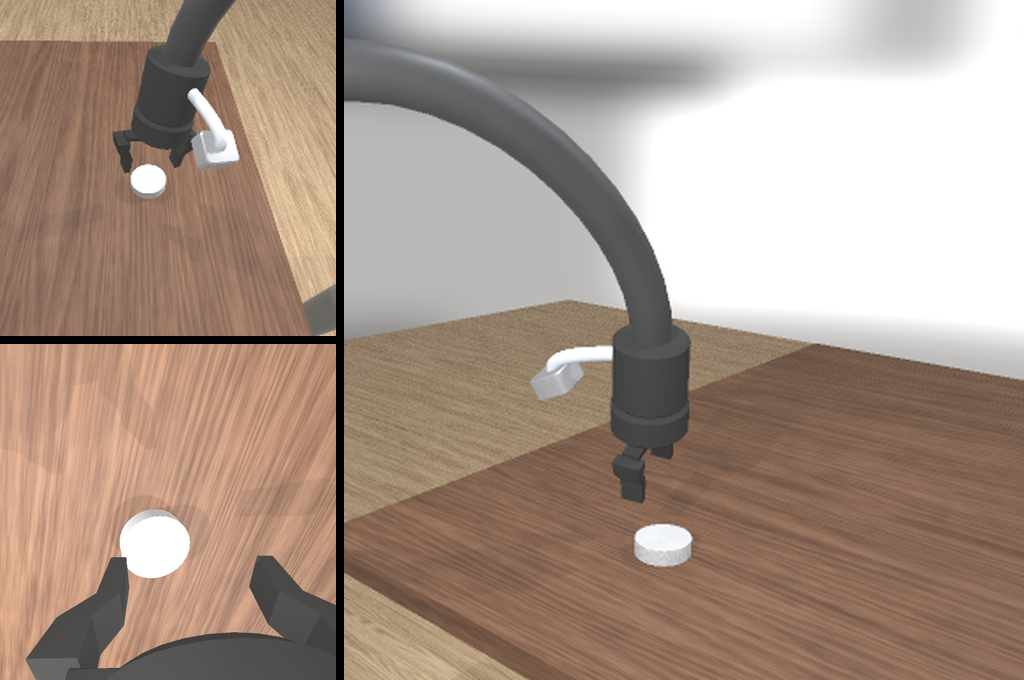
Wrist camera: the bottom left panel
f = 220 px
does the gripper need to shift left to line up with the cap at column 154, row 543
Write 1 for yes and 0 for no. 1
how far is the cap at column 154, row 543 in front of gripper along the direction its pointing 5.9 cm more.
